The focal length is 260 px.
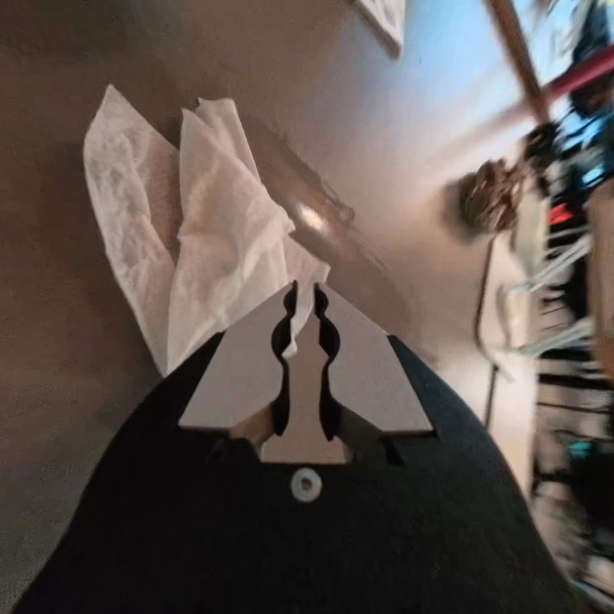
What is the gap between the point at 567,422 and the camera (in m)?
2.775

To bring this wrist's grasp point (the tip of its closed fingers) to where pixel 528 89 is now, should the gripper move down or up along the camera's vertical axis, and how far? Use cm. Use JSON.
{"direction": "up", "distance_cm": 58.7}

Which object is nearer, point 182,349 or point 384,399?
point 384,399

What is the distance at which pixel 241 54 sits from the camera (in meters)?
0.208

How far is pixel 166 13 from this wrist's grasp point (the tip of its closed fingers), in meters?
0.211

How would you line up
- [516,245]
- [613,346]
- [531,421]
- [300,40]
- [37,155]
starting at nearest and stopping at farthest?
[37,155]
[300,40]
[613,346]
[531,421]
[516,245]

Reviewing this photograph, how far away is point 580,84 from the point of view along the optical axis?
29.36 inches

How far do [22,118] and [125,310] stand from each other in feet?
0.352

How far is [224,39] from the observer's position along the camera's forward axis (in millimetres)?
200

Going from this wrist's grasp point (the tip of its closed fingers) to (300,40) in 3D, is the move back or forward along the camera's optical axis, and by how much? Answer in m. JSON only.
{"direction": "forward", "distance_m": 0.093}

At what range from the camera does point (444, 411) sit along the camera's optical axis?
0.068 meters

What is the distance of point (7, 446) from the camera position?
4.68 inches

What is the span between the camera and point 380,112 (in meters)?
0.308

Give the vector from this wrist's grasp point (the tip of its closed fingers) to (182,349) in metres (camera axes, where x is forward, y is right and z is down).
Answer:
(0.001, -0.074, 0.040)

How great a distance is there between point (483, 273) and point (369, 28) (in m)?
0.372

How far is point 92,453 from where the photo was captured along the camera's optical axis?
0.442 ft

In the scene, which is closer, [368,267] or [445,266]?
[368,267]

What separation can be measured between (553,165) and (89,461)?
100.4cm

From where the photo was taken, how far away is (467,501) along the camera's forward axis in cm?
5.1

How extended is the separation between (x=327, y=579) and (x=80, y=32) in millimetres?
263

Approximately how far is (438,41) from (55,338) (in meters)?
0.634

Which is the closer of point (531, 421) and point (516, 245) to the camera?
point (531, 421)

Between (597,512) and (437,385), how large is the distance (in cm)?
203.4

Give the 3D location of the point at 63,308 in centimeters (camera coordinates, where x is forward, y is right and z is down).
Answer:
(13.4, -12.6, 0.1)

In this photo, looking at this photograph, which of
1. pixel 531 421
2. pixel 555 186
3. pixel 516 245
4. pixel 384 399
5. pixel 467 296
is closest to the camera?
pixel 384 399

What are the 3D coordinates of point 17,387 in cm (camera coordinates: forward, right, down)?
(12.2, -13.7, 3.8)

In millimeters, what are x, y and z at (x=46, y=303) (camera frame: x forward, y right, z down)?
(130, -132, -2)
